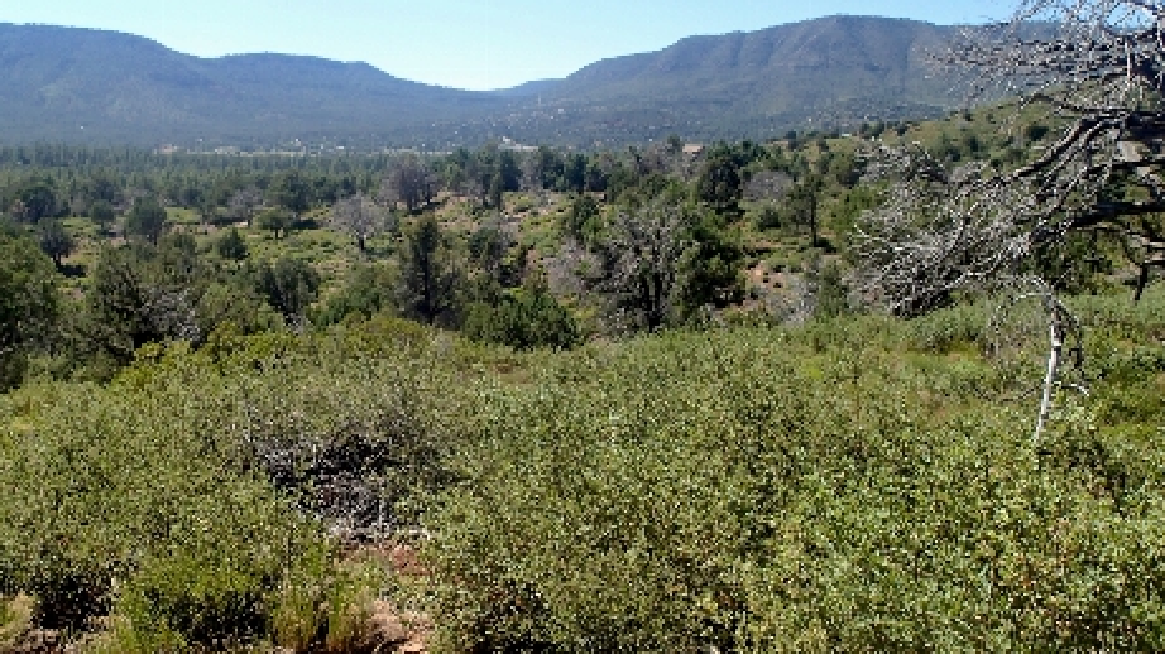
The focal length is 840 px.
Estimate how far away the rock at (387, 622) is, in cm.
557.4
